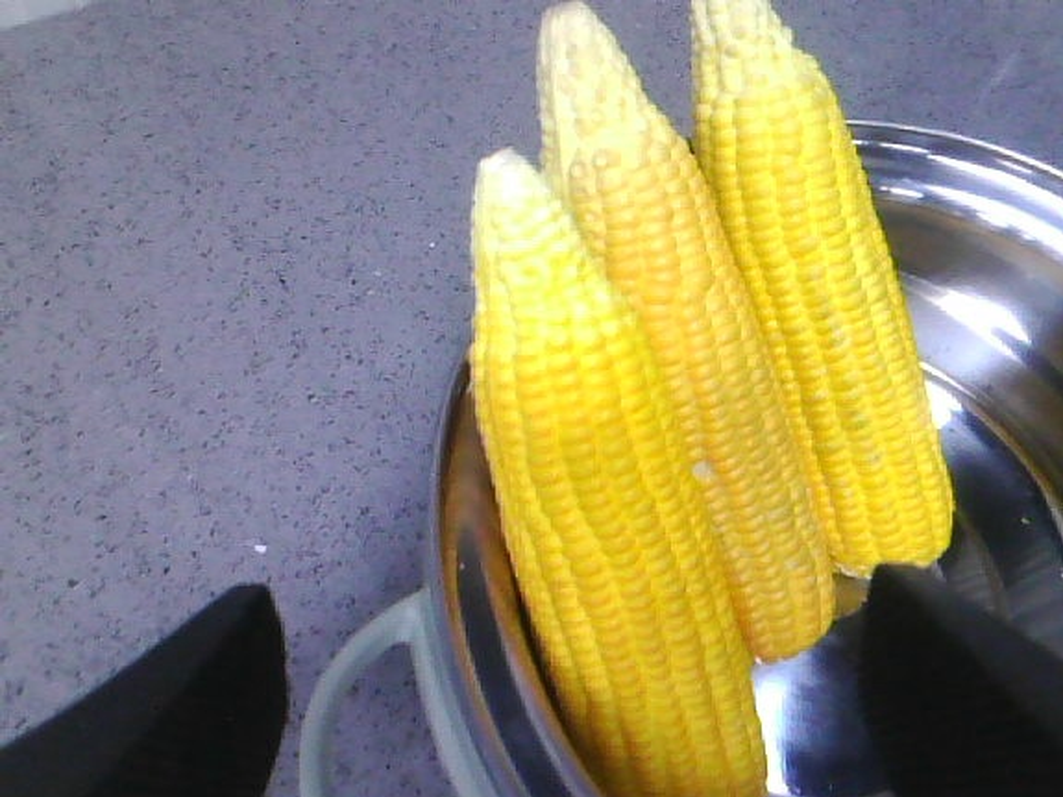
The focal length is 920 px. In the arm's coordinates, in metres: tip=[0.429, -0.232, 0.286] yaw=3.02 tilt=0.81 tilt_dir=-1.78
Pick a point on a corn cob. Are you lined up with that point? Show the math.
Corn cob: at (773, 147)
Where the gripper would land if lowered straight down: (526, 711)
Offset right in the image ≈ 0.057 m
Offset up in the image ≈ 0.132 m
Image right, in the arm's axes = (cos(yaw), sin(yaw)) = (cos(3.02), sin(3.02)) = (-0.993, 0.121)
Image up, in the arm's axes = (-sin(yaw), cos(yaw)) = (-0.121, -0.993)
Move = offset right × image right + offset up × image up = 0.057 × (-0.993, 0.121) + 0.132 × (-0.121, -0.993) = (-0.073, -0.124) m
Target = tip + move = (0.429, -0.232) + (-0.073, -0.124) = (0.356, -0.356) m
Length of the move = √((-0.073)² + (-0.124)²) = 0.144 m
Lined up (within 0.02 m)? 0.144 ≥ 0.02, so no
